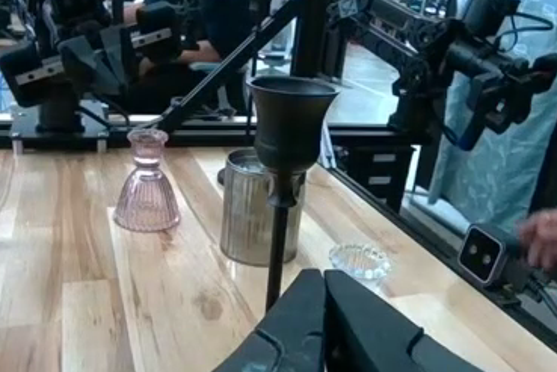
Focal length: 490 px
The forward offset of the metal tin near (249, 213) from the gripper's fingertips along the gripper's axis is 13.0 in.
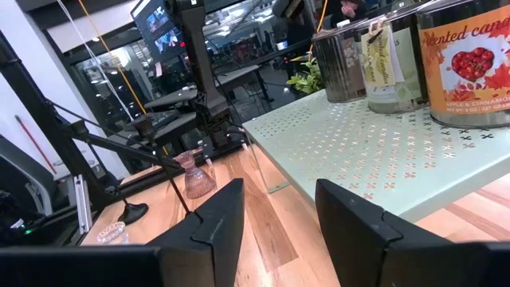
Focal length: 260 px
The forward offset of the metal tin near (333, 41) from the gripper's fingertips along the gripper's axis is 9.7 in.
